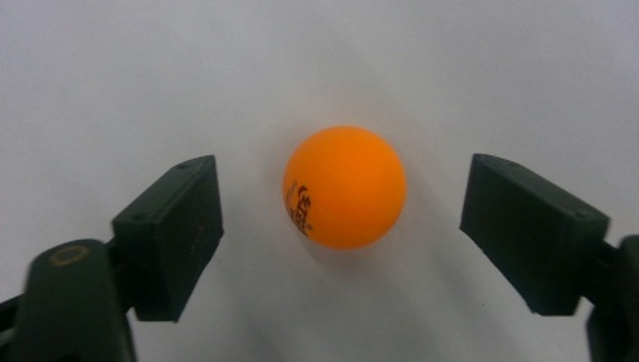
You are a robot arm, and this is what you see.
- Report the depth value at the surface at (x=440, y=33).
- Approx. 13.2 centimetres.
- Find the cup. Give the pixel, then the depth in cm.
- Can't see any cup.
